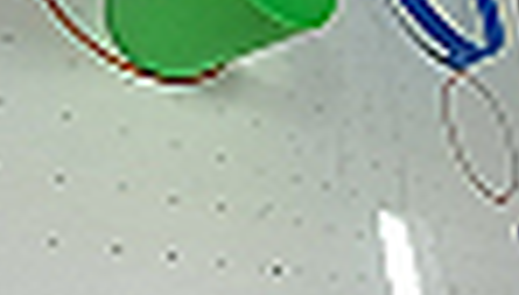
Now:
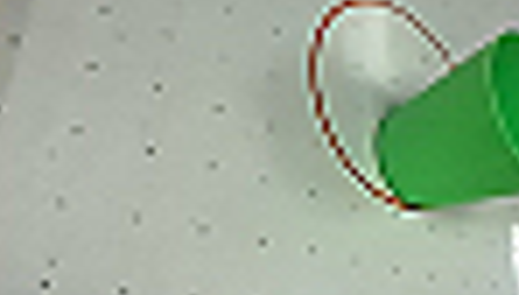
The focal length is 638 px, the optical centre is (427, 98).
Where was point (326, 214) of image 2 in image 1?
[26, 63]
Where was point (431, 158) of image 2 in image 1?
[156, 4]
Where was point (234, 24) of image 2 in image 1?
out of view
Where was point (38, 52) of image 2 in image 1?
out of view
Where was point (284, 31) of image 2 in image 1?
out of view
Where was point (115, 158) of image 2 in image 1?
out of view
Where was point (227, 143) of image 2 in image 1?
out of view
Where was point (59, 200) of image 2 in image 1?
out of view
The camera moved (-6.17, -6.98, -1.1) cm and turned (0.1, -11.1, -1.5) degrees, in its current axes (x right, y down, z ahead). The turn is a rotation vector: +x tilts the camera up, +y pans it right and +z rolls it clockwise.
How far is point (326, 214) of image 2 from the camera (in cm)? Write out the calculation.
Same point in image 1: (26, 63)
Lens distortion: small
With the camera's turn undone = (26, 63) rotated by (-0.1, 11.1, 1.5) degrees = (182, 59)
Disparity in y = 59 − 214 = -155 px
Pixels from centre = 59 − 98 = -39 px
Depth = (focal length × move down − pixels from centre × move ahead) / disparity = (638 × (-6.98) − (-39) × (-1.1)) / (-155) = (-4453.24 − 42.9) / (-155) = -4496.14 / (-155) = 29.0 cm
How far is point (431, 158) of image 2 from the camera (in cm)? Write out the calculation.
Same point in image 1: (156, 4)
Lens distortion: small
With the camera's turn undone = (156, 4) rotated by (-0.1, 11.1, 1.5) degrees = (295, 6)
Disparity in y = 6 − 158 = -152 px
Pixels from centre = 6 − 98 = -92 px
Depth = (focal length × move down − pixels from centre × move ahead) / disparity = (638 × (-6.98) − (-92) × (-1.1)) / (-152) = (-4453.24 − 101.2) / (-152) = -4554.44 / (-152) = 30.0 cm
